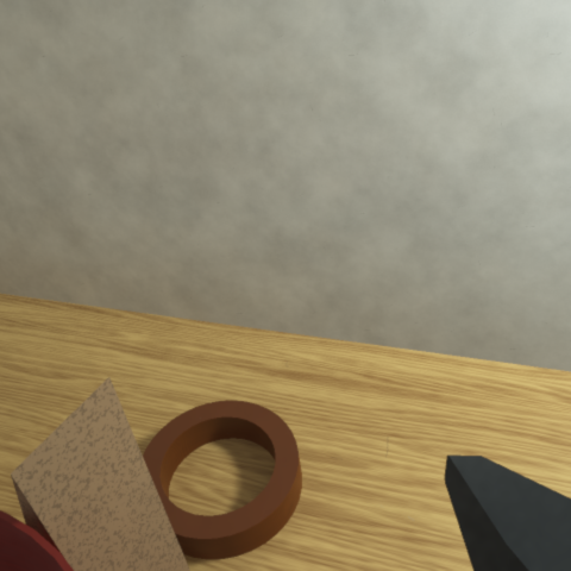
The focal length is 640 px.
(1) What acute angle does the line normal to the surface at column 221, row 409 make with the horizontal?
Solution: About 90°.
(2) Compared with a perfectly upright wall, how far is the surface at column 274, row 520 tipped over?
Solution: About 1°.
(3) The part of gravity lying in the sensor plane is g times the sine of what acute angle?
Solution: About 52°.
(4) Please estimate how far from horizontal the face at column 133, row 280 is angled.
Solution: About 90°.
